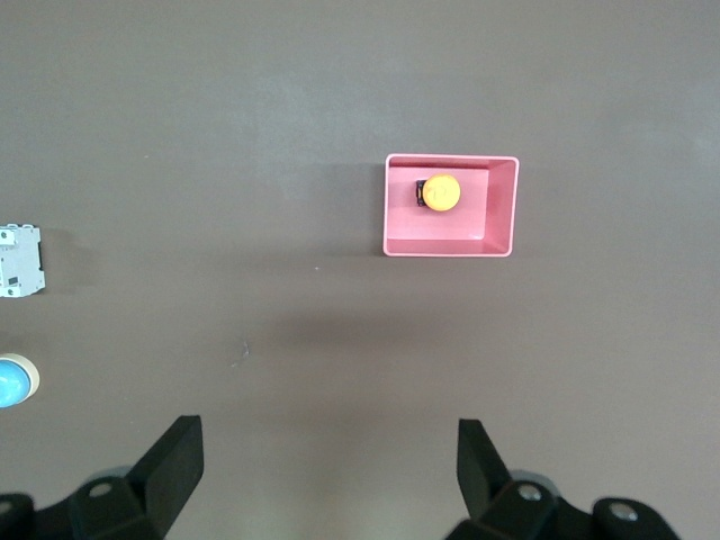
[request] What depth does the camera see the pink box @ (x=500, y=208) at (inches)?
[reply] 19.9 inches from the camera.
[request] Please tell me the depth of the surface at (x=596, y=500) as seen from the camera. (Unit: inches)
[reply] Its depth is about 25.4 inches.
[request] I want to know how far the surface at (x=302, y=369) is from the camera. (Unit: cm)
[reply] Roughly 57.3 centimetres from the viewpoint.
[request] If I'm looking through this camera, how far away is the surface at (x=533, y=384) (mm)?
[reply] Depth: 600 millimetres.
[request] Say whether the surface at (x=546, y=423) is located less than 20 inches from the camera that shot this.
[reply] No.
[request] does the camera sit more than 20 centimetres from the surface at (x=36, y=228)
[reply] Yes.
